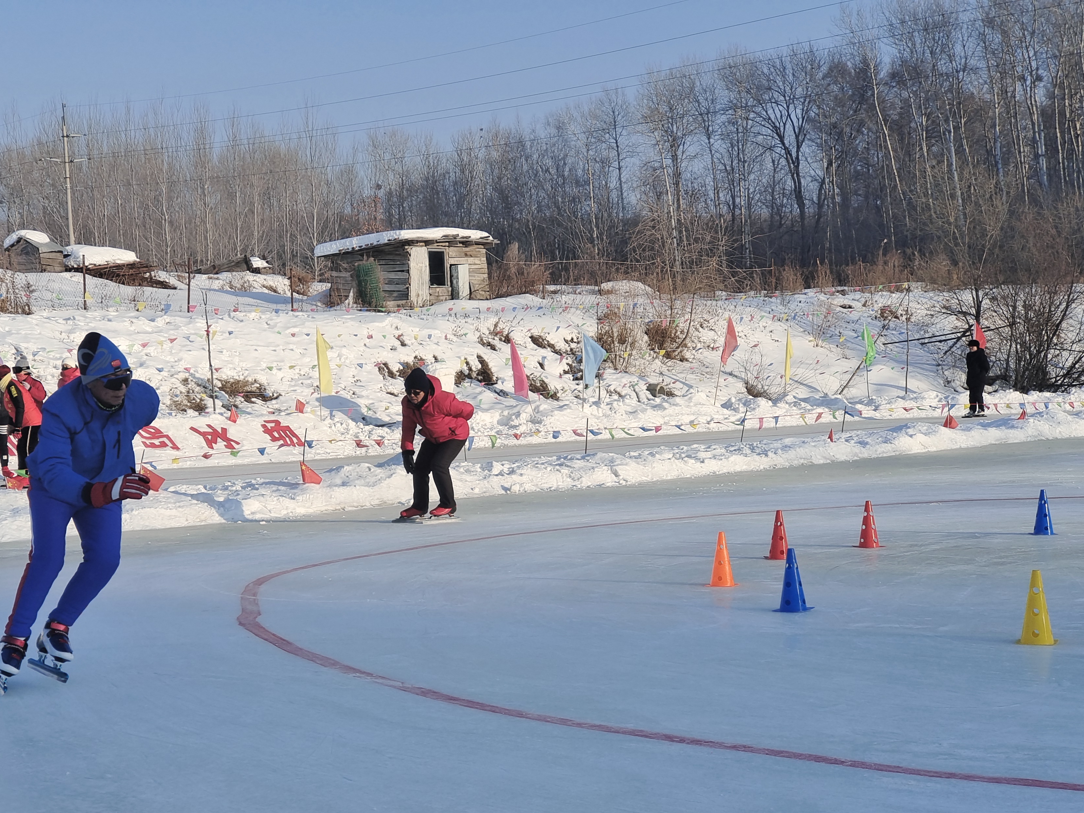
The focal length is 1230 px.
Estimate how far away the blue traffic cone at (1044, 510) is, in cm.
960.9
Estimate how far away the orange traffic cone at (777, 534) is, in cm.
893.8
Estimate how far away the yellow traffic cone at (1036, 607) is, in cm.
584.4
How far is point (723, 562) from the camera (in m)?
7.867
